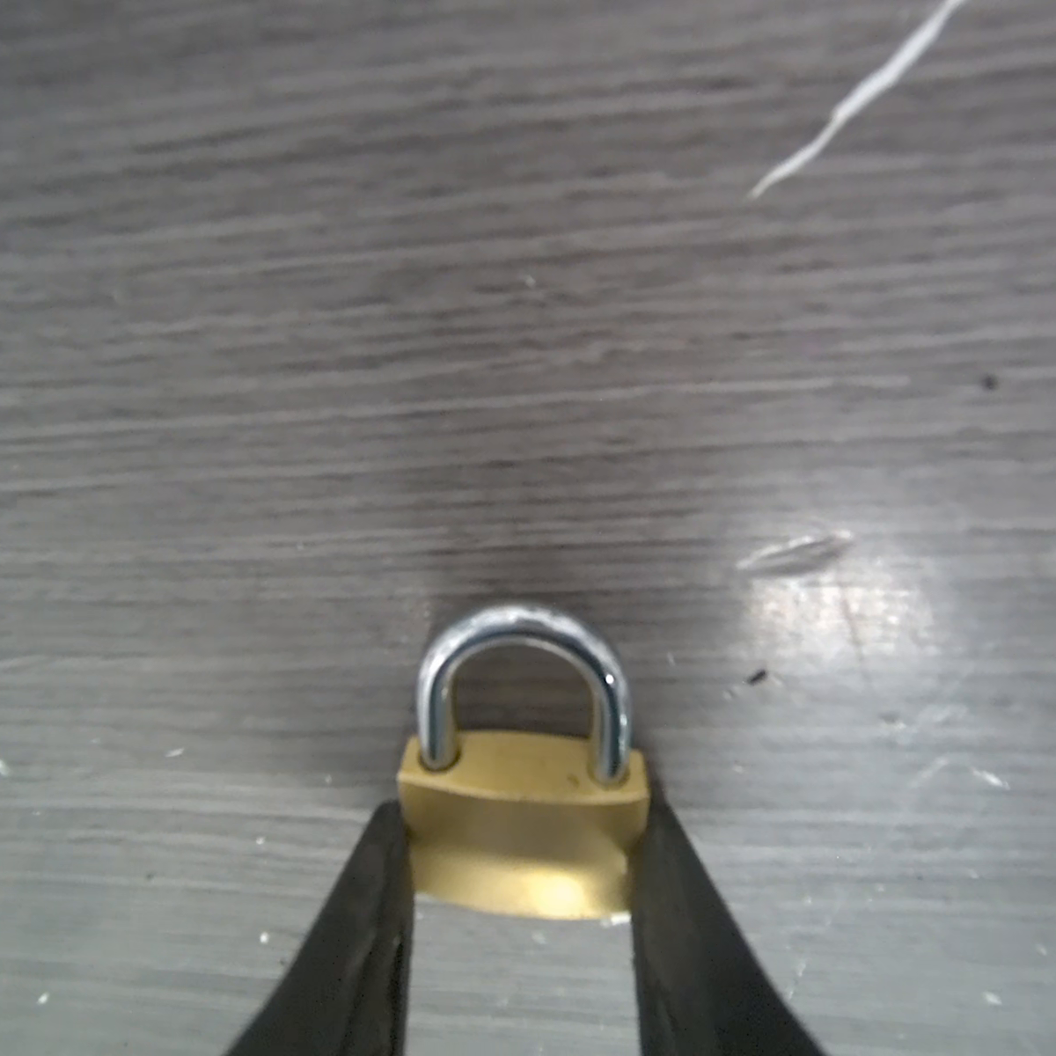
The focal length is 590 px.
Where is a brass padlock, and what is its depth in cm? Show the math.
Pixel: (522, 808)
Endpoints: (508, 914), (546, 607)
Apparent size = sqrt((546 - 508)^2 + (914 - 607)^2) = 309 px
Actual size ≈ 4.4 cm
Distance from the camera = focal length * actual size / apparent size = 590 * 4.4 / 309 = 8.4 cm
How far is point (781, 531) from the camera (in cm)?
7.4
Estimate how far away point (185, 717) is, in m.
0.097
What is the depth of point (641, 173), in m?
0.061
